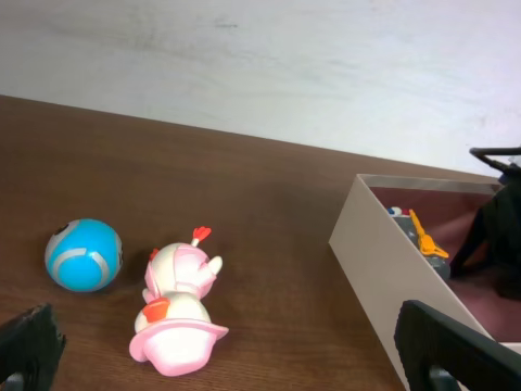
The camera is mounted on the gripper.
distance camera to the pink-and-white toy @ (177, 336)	22.7 centimeters
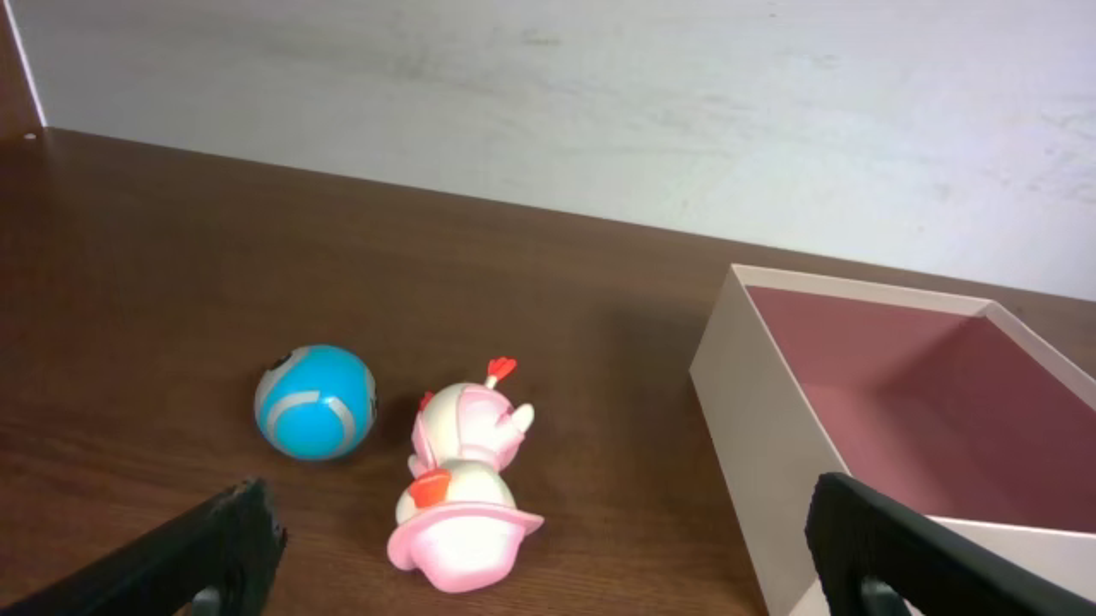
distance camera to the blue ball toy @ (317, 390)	26.5 centimeters
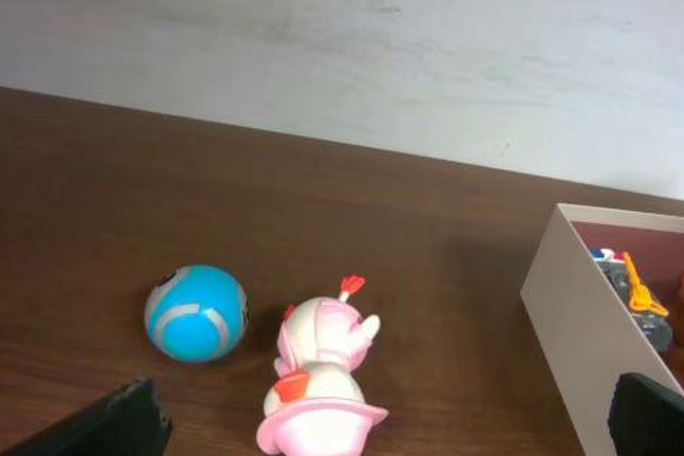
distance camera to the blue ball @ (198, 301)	26.5 centimeters
